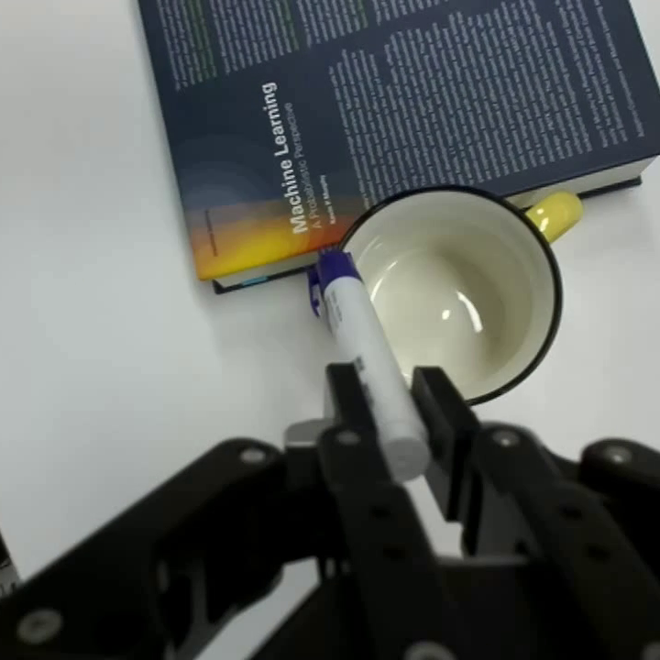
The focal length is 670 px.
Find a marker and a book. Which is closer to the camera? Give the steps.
Marker: at (349, 310), depth ≈ 20.0 cm
Book: at (345, 102), depth ≈ 34.5 cm
Comparison: 20.0 < 34.5
Answer: marker
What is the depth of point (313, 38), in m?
0.352
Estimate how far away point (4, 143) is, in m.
0.434
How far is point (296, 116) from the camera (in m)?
0.349
